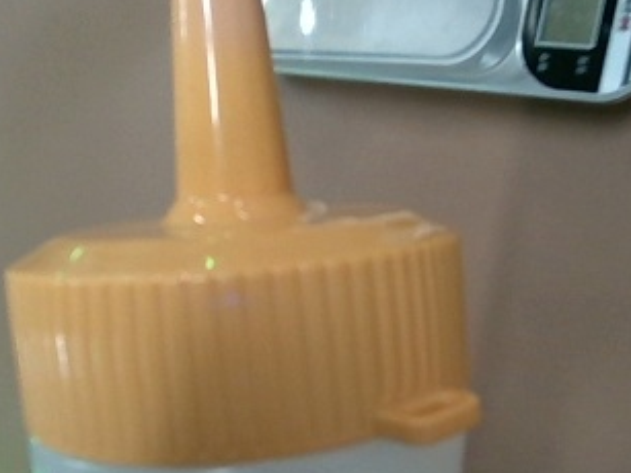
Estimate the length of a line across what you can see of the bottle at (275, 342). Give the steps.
Real span ≈ 5.2 cm
Opposite edges: (19, 374), (464, 320)
Span in pixels = √((464 − 19)² + (374 − 320)²) = 448 px
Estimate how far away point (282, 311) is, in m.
0.080
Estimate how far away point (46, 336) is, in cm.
8.4
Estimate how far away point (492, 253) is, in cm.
31.5
